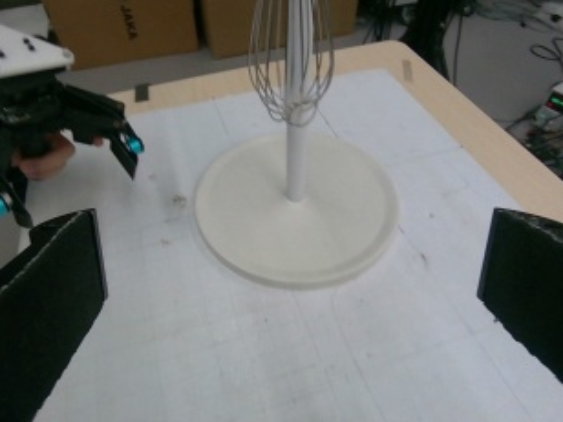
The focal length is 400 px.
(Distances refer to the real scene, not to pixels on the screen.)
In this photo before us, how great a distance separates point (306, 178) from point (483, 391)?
9.64 inches

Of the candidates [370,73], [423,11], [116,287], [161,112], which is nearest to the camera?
[116,287]

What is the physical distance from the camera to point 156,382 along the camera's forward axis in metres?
0.298

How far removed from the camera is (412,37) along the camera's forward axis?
1.367m

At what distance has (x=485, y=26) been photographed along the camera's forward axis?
2168 mm

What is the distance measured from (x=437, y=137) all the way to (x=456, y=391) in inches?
11.89

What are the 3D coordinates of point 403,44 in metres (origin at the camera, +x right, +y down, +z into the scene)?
(0.206, -0.284, 0.693)

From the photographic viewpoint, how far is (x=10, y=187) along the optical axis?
0.939 feet

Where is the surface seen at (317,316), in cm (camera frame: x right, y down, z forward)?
(2.9, 8.9, 33.7)

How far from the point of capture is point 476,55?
1989 mm

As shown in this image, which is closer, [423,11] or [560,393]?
[560,393]

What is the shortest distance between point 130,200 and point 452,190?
34.6 centimetres

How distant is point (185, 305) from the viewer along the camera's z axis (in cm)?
34.1

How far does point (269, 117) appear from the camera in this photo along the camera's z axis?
20.49 inches

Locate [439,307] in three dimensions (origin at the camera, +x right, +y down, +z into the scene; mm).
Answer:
(131, 81, 344)

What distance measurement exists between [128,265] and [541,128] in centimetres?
167.5

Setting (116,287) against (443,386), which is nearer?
(443,386)

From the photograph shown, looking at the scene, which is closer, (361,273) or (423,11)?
(361,273)

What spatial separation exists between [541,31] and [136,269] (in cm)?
245.9

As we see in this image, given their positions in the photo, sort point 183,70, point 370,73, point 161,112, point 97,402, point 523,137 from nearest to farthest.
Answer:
point 97,402 < point 161,112 < point 370,73 < point 523,137 < point 183,70

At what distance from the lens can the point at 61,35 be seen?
5.550ft

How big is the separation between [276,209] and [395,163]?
0.514 ft

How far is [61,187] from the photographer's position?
0.434m
